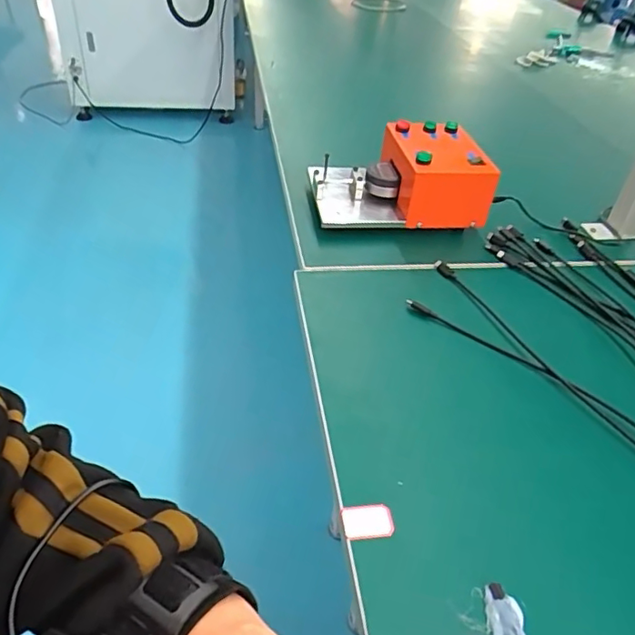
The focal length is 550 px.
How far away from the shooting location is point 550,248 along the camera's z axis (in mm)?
687

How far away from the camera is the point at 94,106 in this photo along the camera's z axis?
256.1 centimetres

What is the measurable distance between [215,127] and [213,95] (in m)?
0.213

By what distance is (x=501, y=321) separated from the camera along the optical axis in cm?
55.7

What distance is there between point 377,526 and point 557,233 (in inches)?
19.73

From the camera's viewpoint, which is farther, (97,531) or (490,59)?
(490,59)

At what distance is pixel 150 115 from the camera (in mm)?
2586

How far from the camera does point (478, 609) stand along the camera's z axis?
354 millimetres

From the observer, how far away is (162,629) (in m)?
0.262

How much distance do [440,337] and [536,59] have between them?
1.164m

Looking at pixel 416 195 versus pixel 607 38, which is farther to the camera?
pixel 607 38

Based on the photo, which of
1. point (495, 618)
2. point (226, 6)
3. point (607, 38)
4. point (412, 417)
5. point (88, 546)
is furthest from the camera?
point (226, 6)

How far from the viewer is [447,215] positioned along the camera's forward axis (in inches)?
27.77

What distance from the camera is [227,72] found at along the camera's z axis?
2.591 m

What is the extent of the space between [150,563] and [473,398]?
323 millimetres

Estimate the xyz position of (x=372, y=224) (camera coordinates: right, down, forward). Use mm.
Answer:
(68, -116, 684)

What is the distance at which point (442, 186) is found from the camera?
66.4 cm

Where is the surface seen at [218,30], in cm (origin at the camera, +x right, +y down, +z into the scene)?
(-43.7, -127.2, 244.3)

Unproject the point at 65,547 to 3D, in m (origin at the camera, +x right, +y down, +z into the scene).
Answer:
(-0.133, 0.122, 0.292)

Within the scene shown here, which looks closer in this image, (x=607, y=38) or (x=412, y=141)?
(x=412, y=141)

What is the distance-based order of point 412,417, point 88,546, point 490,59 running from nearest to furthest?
point 88,546, point 412,417, point 490,59

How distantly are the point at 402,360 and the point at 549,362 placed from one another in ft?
0.453

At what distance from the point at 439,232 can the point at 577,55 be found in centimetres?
108.2
